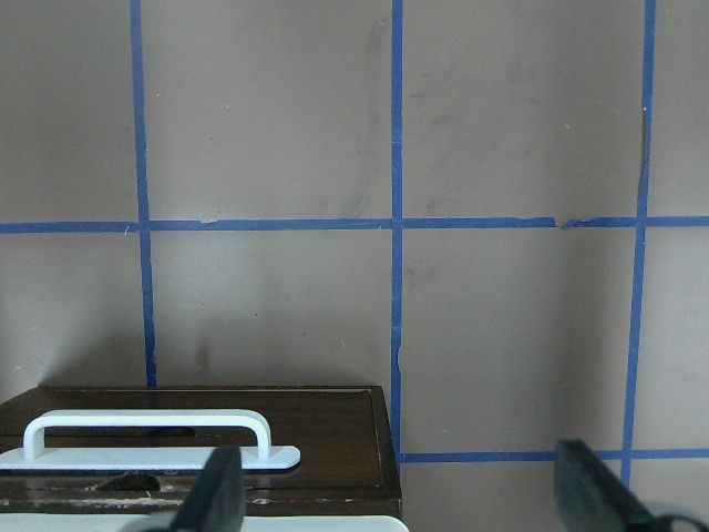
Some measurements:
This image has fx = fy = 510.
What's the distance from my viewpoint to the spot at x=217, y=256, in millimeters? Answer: Its depth is about 493 mm.
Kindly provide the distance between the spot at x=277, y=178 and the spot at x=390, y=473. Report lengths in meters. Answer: Just about 0.282 m.
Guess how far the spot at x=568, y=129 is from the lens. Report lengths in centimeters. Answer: 48.1 cm or so.
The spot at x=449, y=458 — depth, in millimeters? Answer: Somewhere near 518 mm.
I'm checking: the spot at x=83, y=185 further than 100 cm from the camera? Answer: No.
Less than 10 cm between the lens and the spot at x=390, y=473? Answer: No.
